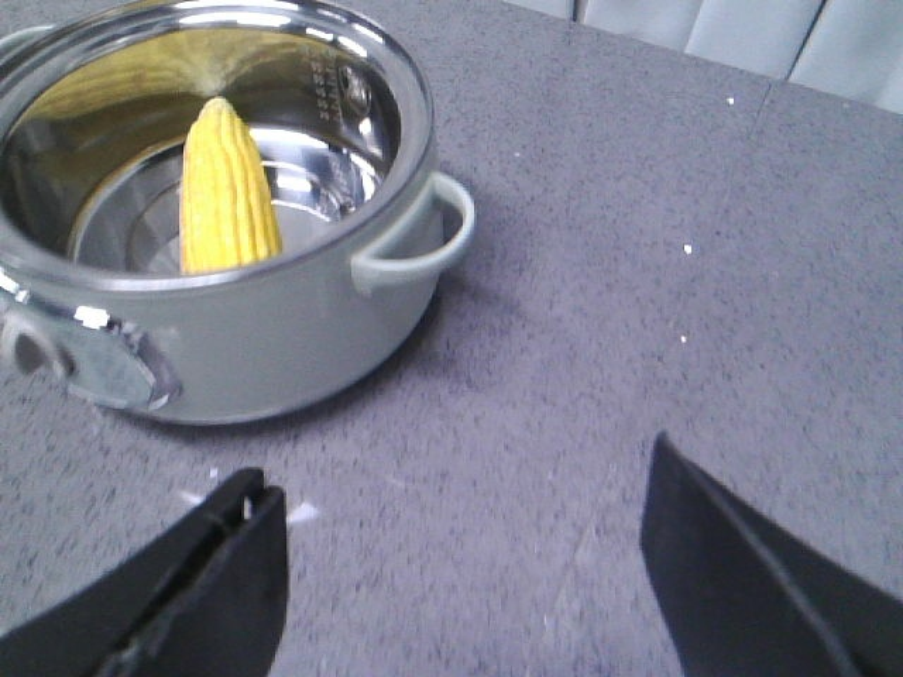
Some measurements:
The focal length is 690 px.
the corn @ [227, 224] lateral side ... Left
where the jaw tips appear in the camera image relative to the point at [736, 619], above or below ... Above
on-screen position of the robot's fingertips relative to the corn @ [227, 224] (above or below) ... Below
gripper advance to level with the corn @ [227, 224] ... 26 cm
